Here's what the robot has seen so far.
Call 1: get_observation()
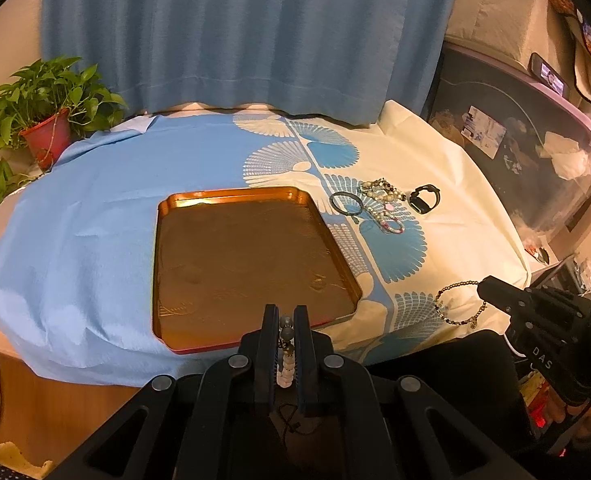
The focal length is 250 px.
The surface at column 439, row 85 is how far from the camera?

The camera's distance to the surface at column 439, row 85 comes out to 27.1 inches.

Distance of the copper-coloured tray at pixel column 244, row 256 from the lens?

Along the camera's viewing axis, the copper-coloured tray at pixel column 244, row 256 is 13.3 inches out.

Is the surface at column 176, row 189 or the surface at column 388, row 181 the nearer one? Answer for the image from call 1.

Between the surface at column 176, row 189 and the surface at column 388, row 181, the one that comes first in depth is the surface at column 176, row 189.

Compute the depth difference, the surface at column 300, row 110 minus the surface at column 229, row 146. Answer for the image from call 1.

Seen from the camera, the surface at column 300, row 110 lies further off than the surface at column 229, row 146 by about 5.8 inches.

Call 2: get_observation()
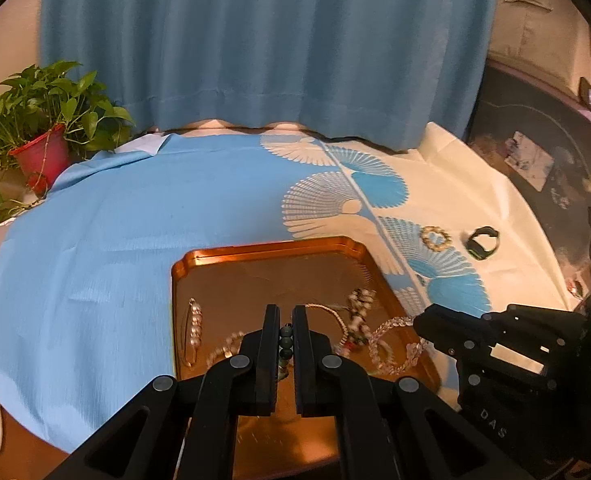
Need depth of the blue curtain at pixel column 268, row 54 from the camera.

The photo places the blue curtain at pixel column 268, row 54 at a depth of 18.6 inches.

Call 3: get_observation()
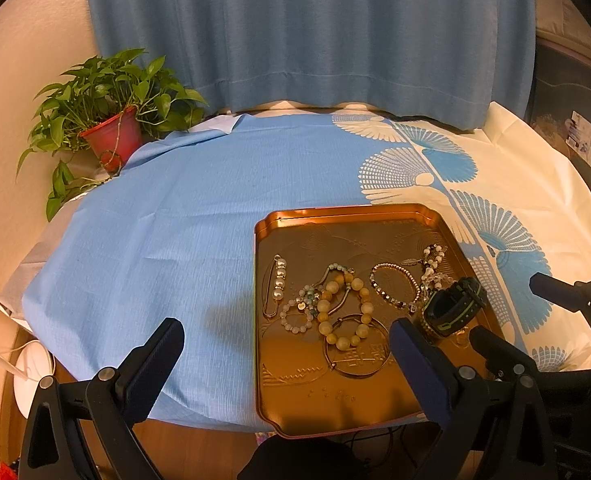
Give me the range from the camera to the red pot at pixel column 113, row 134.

From where the picture was taken, the red pot at pixel column 113, row 134 is about 15.6 inches away.

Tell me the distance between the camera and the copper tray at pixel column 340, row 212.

Measured from the camera, the copper tray at pixel column 340, row 212 is 12.9 inches away.

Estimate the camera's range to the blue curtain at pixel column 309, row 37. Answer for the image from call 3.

The distance from the camera to the blue curtain at pixel column 309, row 37 is 18.5 inches.

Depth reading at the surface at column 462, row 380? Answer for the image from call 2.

The distance from the camera to the surface at column 462, row 380 is 3.8 inches.

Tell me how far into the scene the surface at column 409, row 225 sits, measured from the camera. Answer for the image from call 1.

The surface at column 409, row 225 sits 17.9 inches from the camera.

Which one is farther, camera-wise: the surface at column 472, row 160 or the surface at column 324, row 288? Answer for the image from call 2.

Between the surface at column 472, row 160 and the surface at column 324, row 288, the one lying at greater depth is the surface at column 472, row 160.

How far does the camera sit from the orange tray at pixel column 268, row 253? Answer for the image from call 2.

From the lens, the orange tray at pixel column 268, row 253 is about 12.7 inches away.

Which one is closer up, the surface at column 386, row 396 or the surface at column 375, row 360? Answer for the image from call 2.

Between the surface at column 386, row 396 and the surface at column 375, row 360, the one that comes first in depth is the surface at column 386, row 396.

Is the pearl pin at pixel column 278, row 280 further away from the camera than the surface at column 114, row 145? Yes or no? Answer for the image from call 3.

no

